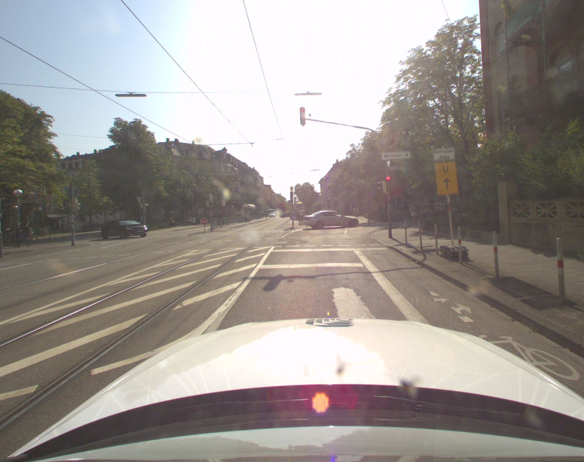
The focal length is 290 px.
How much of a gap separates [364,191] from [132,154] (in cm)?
2689

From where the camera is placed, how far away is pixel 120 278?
8.07 meters

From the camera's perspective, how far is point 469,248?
857 cm

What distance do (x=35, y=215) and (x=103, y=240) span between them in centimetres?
3040

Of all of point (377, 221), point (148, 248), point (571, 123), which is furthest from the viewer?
point (377, 221)

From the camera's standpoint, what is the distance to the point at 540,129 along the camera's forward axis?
433 inches

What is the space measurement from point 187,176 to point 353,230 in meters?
41.0

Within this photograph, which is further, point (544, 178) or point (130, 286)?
point (544, 178)

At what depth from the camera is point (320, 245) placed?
12.5 m

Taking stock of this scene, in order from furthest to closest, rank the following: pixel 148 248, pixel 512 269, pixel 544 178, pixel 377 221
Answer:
1. pixel 377 221
2. pixel 148 248
3. pixel 544 178
4. pixel 512 269

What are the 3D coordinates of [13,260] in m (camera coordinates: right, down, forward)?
(-13.00, 1.30, 15.56)

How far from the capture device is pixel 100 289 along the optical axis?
6839mm

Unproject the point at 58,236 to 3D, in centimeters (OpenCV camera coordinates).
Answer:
(-3055, 50, 4270)

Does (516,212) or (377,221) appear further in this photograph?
(377,221)

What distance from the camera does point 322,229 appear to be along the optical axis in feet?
78.1

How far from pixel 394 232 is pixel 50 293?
15.3 m

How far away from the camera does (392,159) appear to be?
543 inches

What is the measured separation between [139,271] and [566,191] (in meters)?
11.5

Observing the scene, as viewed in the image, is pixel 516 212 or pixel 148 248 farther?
pixel 148 248

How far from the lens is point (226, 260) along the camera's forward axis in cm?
997

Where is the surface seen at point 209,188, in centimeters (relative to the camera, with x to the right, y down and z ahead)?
(-1457, -770, 5410)

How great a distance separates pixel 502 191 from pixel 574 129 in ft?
10.7

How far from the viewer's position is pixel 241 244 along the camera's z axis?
15.0 meters
